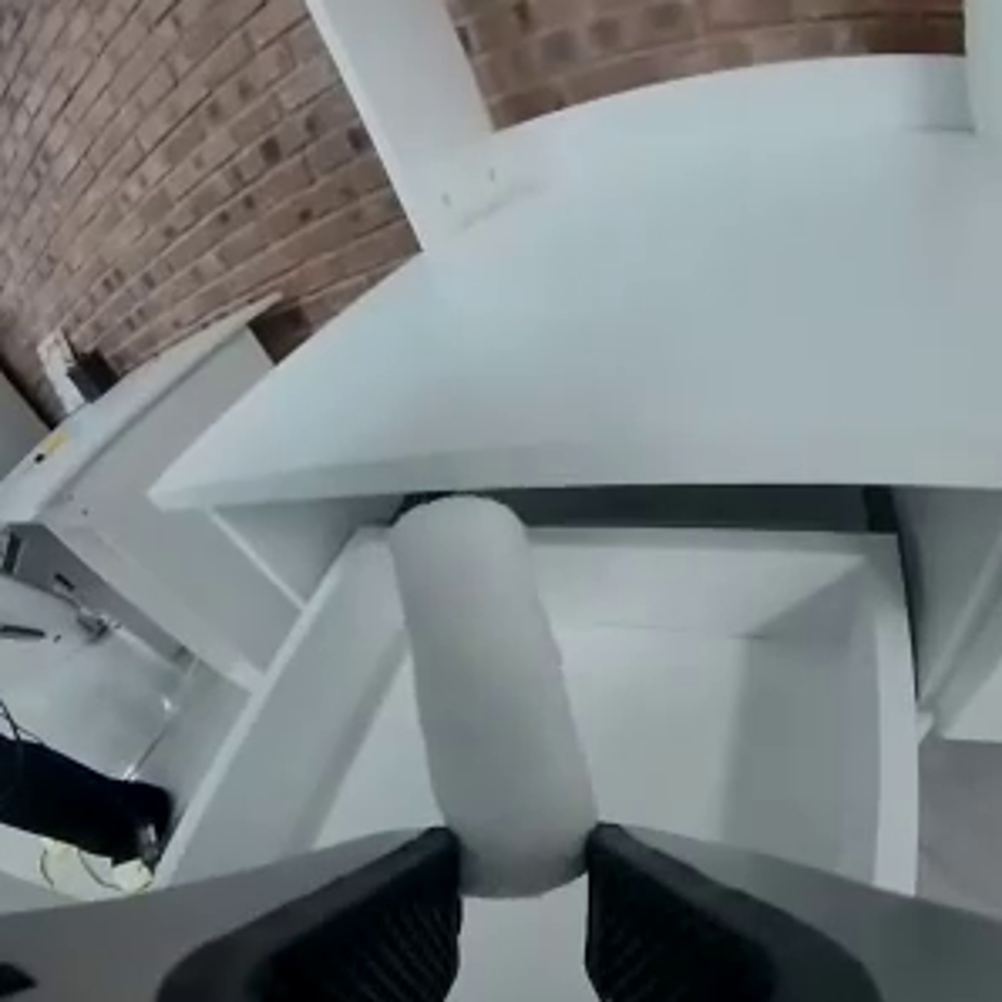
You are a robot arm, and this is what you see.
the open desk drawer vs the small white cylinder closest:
The small white cylinder.
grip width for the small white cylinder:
3 centimetres.
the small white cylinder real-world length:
9 centimetres.
